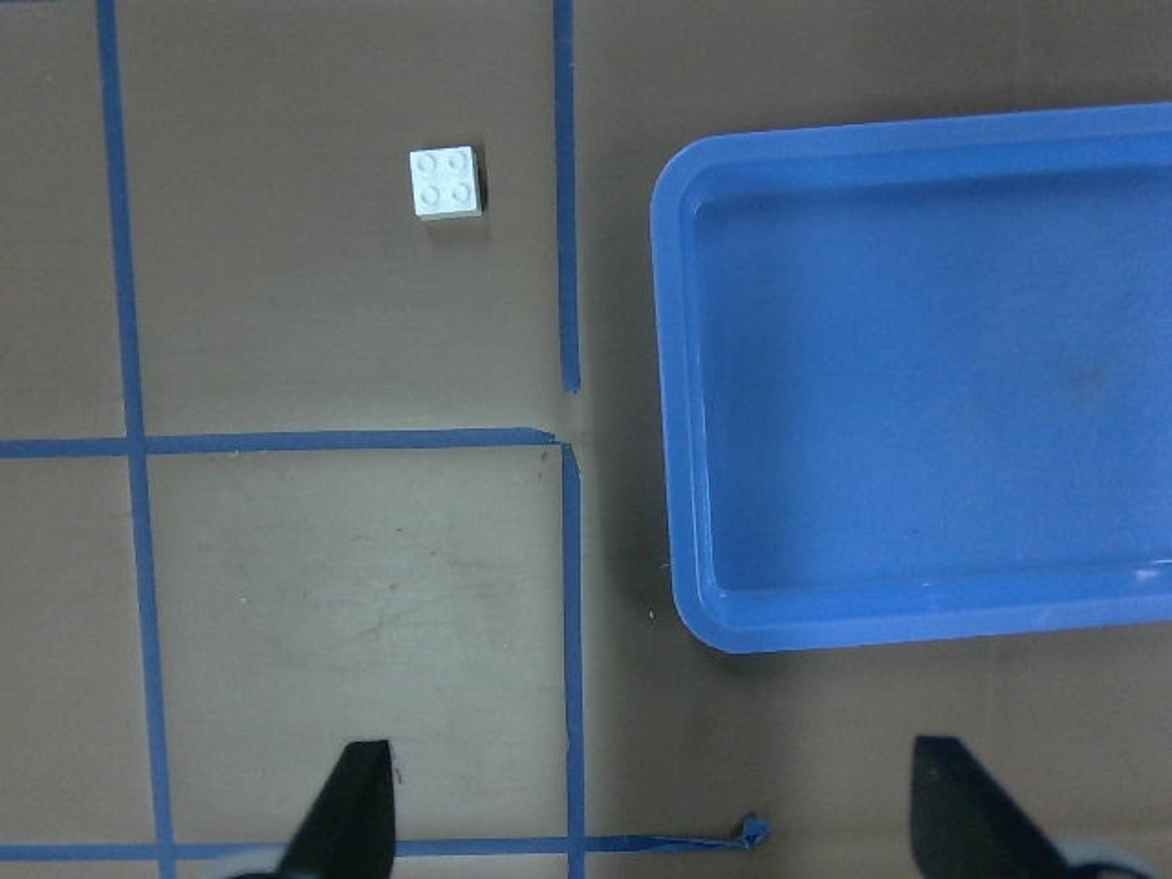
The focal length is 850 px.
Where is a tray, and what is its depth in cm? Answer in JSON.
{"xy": [918, 312], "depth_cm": 46.1}
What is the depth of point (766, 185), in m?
0.449
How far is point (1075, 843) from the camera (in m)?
0.495
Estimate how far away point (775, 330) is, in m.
0.462
